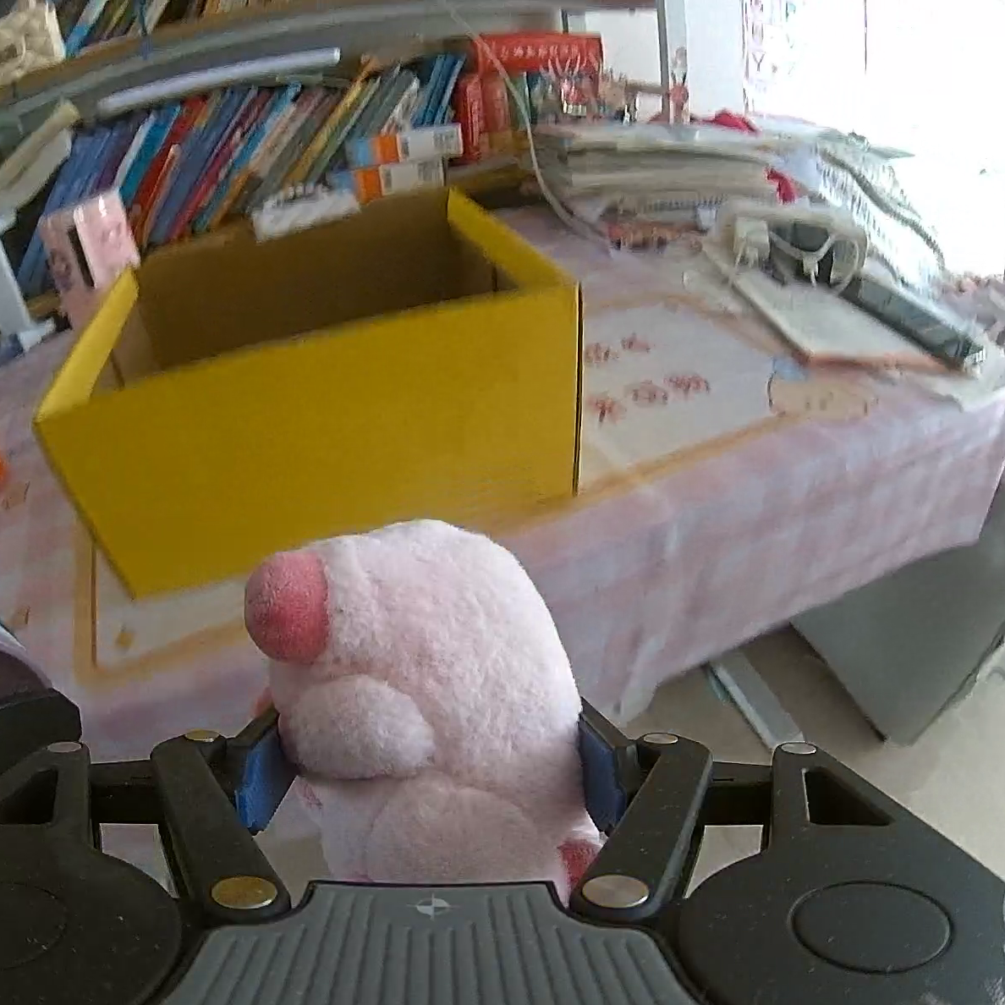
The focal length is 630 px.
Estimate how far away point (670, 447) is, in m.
0.35
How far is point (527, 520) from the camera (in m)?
0.32
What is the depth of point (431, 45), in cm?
69.8
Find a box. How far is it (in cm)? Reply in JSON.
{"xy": [250, 399], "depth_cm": 24.5}
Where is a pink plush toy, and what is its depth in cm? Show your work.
Pixel: (425, 693)
Edge pixels: (295, 764), (573, 680)
Apparent size = √((573 - 295)² + (764 - 680)²) = 290 px
True size ≈ 5.2 cm
Depth = focal length · true size / apparent size = 630 · 5.2 / 290 = 11.3 cm
